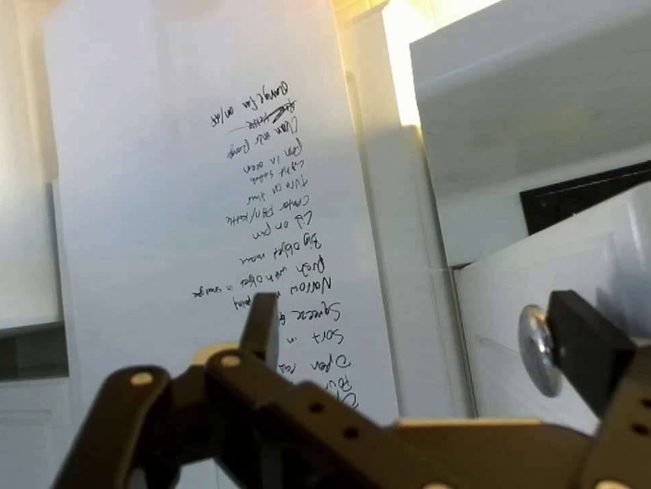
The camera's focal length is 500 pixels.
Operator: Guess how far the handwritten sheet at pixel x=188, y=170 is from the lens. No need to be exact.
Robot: 70 cm
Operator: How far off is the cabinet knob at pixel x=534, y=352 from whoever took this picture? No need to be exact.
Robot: 17 cm
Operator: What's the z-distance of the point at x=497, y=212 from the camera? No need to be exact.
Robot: 46 cm
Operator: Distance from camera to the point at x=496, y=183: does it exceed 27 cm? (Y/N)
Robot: Y
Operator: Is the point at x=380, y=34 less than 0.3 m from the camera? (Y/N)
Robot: N
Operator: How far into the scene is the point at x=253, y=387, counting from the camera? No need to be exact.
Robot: 10 cm
